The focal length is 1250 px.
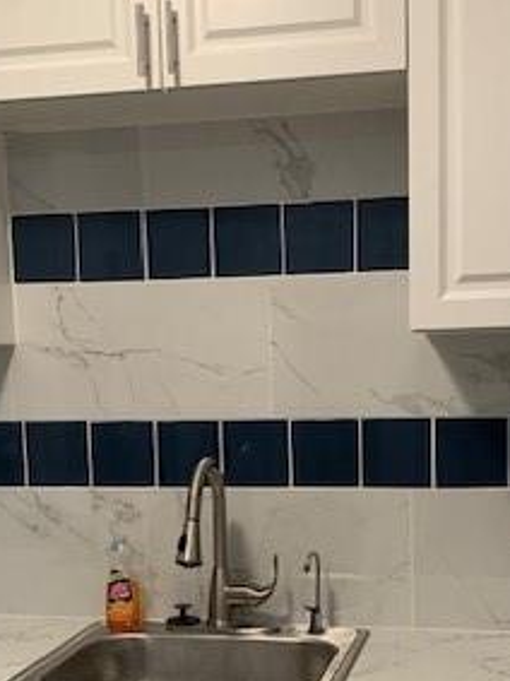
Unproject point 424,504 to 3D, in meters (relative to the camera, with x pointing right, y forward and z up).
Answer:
(0.35, 2.55, -0.33)

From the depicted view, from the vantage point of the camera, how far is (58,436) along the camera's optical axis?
273 centimetres

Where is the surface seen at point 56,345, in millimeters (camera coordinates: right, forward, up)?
(-430, 2727, -12)

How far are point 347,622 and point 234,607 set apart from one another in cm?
24

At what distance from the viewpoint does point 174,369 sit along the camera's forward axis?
8.77ft

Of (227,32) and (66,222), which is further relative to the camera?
(66,222)

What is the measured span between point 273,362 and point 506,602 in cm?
69

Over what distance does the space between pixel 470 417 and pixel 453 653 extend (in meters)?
0.48

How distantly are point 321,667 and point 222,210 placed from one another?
3.14ft

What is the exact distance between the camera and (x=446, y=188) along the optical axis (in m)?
2.22

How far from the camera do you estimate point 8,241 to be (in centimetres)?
273

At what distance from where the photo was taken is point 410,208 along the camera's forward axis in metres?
2.27

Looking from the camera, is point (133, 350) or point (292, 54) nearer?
point (292, 54)

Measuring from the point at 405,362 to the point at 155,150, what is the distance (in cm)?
68

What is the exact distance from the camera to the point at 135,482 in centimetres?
269

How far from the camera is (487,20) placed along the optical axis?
219 centimetres

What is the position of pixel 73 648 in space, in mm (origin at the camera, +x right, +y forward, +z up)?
(-366, 2463, -618)

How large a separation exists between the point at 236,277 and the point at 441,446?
547mm

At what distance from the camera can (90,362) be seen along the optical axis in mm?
2708

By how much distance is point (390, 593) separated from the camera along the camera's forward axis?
256cm
